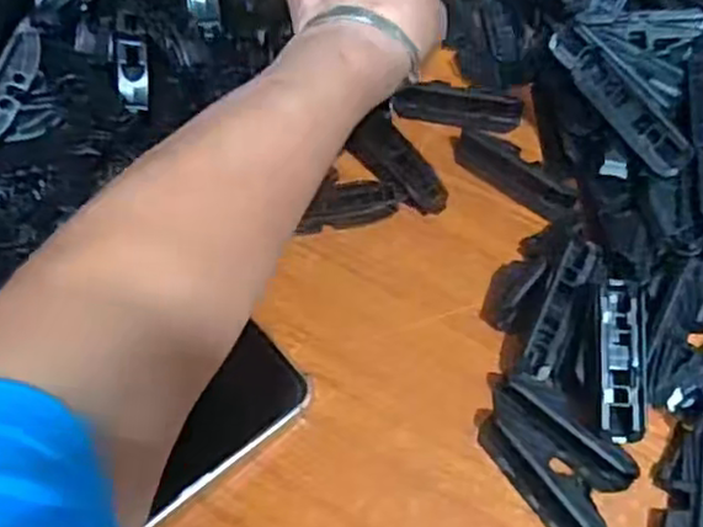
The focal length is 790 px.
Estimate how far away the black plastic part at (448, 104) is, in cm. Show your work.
Endpoints: (392, 96), (522, 116)
Physical size ~ 7.5 cm
Size in pixels = sqrt((522 - 392)**2 + (116 - 96)**2) = 132 px
Distance from the camera = focal length * physical size / size in pixels = 790 * 7.5 / 132 = 44.9 cm
